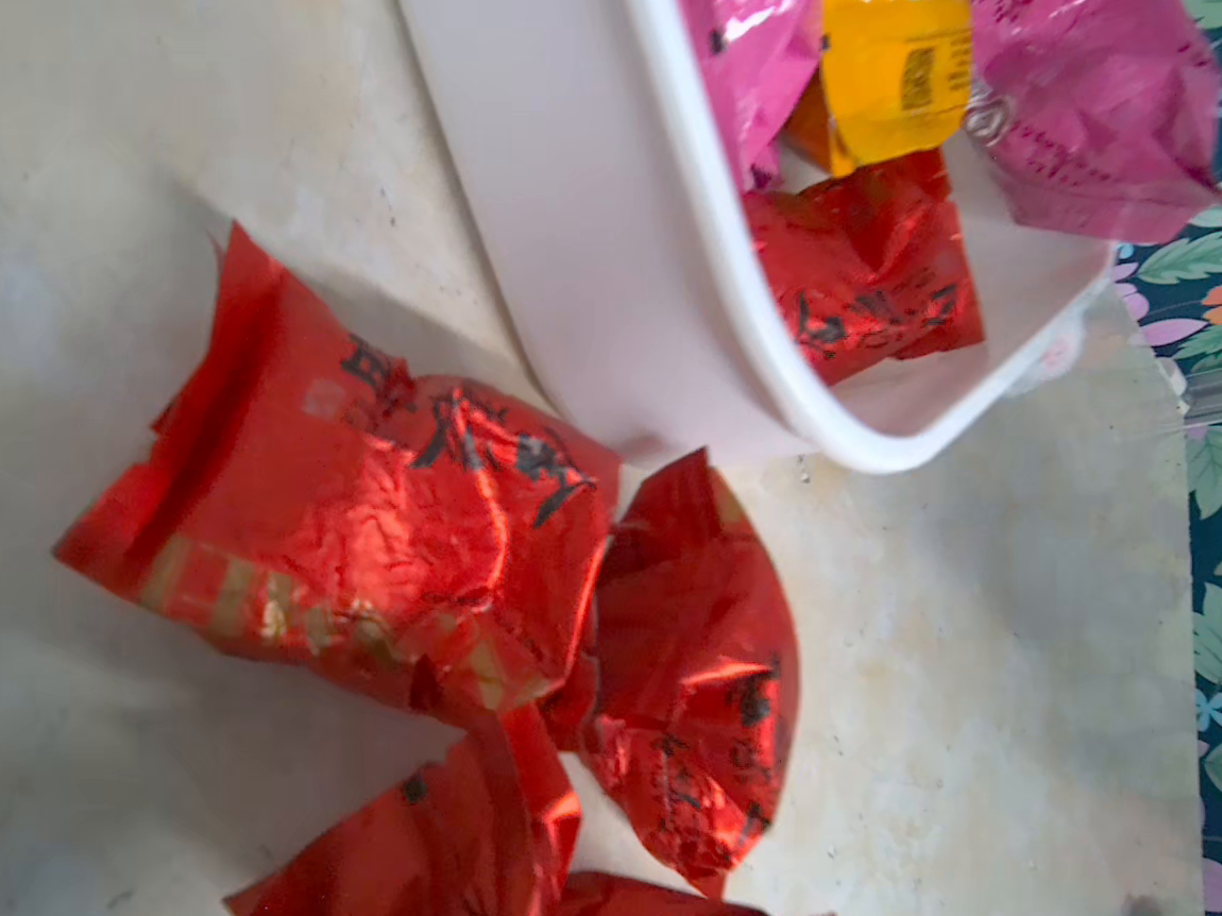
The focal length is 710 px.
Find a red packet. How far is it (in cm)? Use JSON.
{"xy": [358, 516], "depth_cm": 10.6}
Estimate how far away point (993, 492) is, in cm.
33.8
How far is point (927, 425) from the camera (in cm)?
14.4
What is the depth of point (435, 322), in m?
0.153
